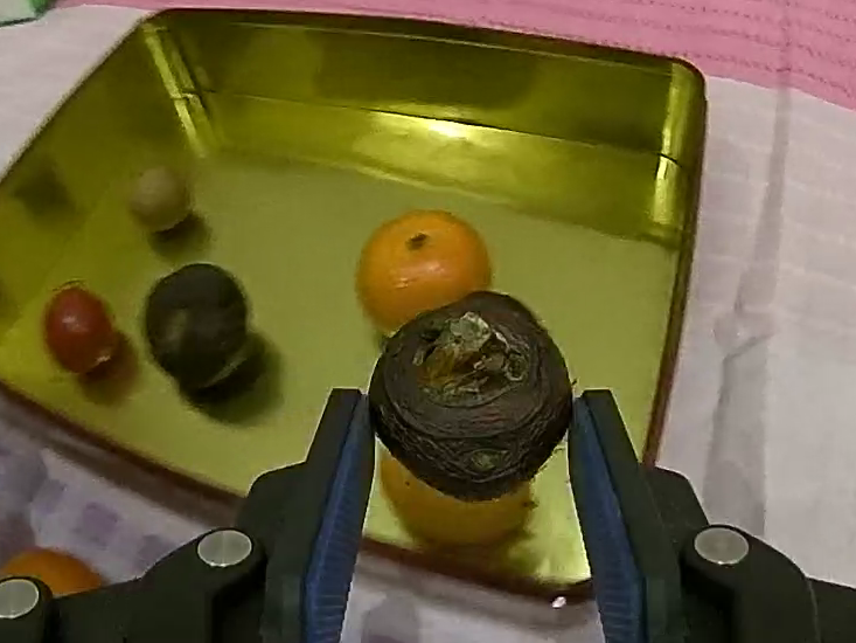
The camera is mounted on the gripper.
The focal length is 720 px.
Which piece, right or left, would the orange near (417, 262) land in if the picture were sliced top to bottom at a point between the red fruit near (79, 331) and the orange near (417, 262)?
=> Right.
Sweeping your eyes across the image from right to left, which do you reach first, the dark brown wrinkled fruit near (470, 389) or the red fruit near (79, 331)?
=> The dark brown wrinkled fruit.
